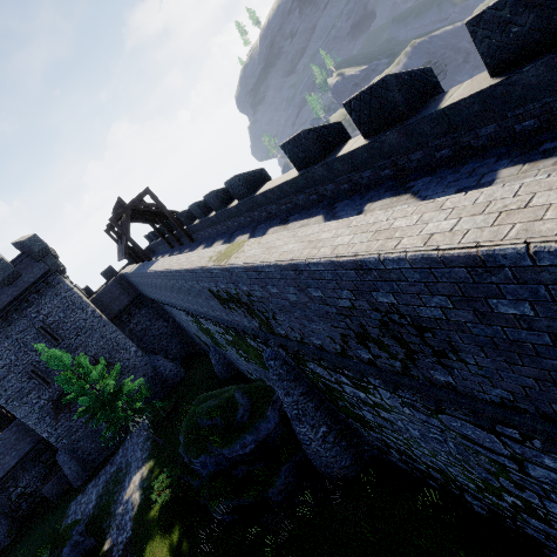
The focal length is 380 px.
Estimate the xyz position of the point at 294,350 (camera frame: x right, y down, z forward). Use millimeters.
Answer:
(403, 1957, 10211)

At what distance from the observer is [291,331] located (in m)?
8.61

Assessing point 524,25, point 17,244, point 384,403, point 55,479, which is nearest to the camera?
point 524,25

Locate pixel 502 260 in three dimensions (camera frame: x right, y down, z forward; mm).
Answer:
(1740, -133, 3088)

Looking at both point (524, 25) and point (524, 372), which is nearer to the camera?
point (524, 372)

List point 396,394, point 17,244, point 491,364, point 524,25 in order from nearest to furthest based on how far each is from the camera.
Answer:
point 491,364 → point 524,25 → point 396,394 → point 17,244

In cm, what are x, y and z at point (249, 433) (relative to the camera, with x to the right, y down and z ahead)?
(-137, 691, 1646)

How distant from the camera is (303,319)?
7437 millimetres

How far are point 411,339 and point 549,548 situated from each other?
7.96m

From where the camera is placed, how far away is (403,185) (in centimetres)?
829

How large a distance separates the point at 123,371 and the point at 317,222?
89.7ft

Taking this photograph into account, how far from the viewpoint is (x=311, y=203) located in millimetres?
11901

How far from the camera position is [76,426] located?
29599 millimetres

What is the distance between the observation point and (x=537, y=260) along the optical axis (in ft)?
9.43

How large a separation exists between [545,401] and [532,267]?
1.93m

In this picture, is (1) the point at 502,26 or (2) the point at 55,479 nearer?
(1) the point at 502,26

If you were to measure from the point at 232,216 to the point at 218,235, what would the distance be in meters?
2.97

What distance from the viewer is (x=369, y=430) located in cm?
1272

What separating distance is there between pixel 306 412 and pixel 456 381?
32.2 feet

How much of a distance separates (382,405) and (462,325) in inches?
247

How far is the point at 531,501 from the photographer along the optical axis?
24.9ft

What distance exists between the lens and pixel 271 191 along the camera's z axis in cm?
1300

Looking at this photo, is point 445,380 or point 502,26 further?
point 502,26
